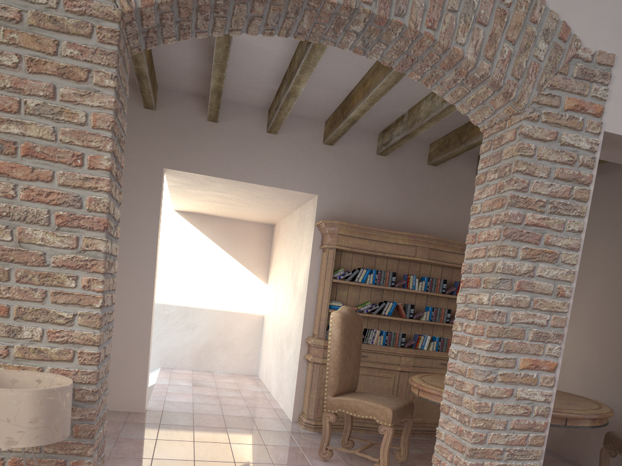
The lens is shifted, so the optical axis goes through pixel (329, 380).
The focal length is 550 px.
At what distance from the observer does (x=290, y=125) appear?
5096mm

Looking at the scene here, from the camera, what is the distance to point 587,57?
102 inches

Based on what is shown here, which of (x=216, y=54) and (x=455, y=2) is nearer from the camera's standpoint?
(x=455, y=2)

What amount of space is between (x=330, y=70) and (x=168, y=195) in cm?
430

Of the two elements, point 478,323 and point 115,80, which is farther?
point 478,323

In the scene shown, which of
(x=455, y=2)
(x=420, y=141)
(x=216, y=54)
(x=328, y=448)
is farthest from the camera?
(x=420, y=141)

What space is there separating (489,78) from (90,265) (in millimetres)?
1947

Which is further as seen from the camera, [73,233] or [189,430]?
[189,430]

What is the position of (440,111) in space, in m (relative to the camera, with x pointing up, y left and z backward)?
(1.94, -0.80, -3.98)

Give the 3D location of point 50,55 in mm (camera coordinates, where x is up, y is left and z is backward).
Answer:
(1221, 1048, -2069)

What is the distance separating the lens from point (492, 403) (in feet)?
9.10

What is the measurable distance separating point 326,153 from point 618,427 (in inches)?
144

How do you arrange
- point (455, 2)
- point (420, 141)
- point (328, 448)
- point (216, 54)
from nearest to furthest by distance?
point (455, 2) → point (216, 54) → point (328, 448) → point (420, 141)

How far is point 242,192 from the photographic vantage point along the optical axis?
560 centimetres

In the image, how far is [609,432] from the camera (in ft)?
13.9

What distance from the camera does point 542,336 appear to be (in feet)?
9.11

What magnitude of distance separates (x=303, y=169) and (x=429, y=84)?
2.57 meters

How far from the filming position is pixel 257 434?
4918mm

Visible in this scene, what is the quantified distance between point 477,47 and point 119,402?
13.5 ft

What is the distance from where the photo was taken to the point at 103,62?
211cm

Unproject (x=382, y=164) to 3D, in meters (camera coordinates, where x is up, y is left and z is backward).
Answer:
(2.10, -0.52, -5.36)

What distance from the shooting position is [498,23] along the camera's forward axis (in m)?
2.45

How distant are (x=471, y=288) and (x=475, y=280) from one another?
6 centimetres
